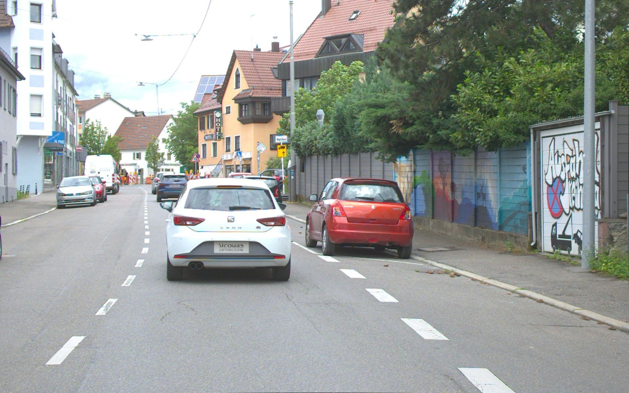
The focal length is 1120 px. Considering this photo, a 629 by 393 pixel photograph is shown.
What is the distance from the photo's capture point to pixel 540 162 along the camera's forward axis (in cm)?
2116

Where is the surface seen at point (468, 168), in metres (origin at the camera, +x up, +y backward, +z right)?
(0.56, -26.13, 3.63)

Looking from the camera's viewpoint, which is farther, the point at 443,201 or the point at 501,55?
the point at 443,201

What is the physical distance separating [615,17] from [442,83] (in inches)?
223

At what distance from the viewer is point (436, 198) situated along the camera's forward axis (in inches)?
1150

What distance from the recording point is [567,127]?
783 inches

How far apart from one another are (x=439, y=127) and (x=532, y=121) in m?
3.50

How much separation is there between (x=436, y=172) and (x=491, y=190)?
4.60 meters

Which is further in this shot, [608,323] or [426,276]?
[426,276]

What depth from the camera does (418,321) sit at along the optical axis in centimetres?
1199

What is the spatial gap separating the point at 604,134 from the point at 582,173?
1363 mm

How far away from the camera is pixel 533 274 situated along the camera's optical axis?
57.0 feet

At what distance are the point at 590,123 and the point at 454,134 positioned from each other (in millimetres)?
4900

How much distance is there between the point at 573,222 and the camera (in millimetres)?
19889

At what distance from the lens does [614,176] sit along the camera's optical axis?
59.2 feet

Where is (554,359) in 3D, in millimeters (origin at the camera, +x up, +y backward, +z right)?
(-1443, -9739, 2102)

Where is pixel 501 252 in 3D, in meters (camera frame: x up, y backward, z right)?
(-1.15, -21.71, 3.66)

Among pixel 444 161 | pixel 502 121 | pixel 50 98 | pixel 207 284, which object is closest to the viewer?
pixel 207 284

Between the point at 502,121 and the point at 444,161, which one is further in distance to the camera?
the point at 444,161

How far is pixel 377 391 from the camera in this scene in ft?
26.4

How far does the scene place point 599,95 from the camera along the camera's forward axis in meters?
17.6

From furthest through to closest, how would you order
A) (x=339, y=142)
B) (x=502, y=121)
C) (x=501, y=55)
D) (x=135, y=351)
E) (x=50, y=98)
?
1. (x=50, y=98)
2. (x=339, y=142)
3. (x=501, y=55)
4. (x=502, y=121)
5. (x=135, y=351)

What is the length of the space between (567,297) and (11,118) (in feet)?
143
